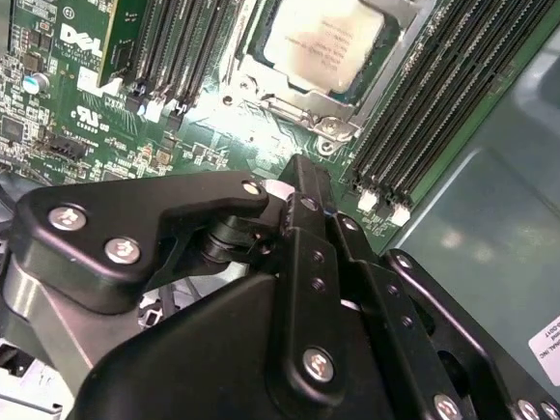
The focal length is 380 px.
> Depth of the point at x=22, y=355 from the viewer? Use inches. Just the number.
8
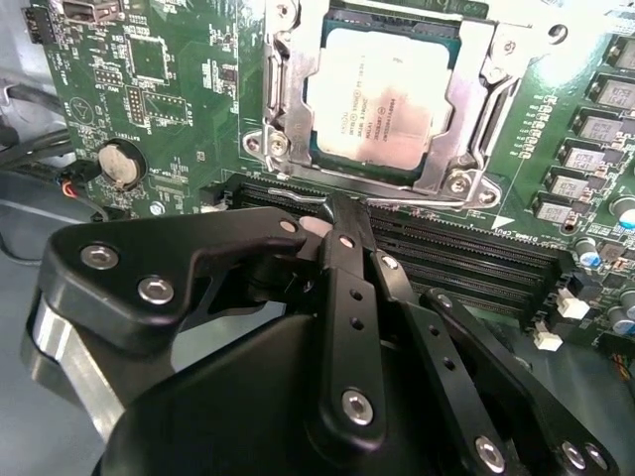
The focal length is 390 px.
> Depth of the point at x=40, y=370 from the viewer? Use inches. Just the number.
3
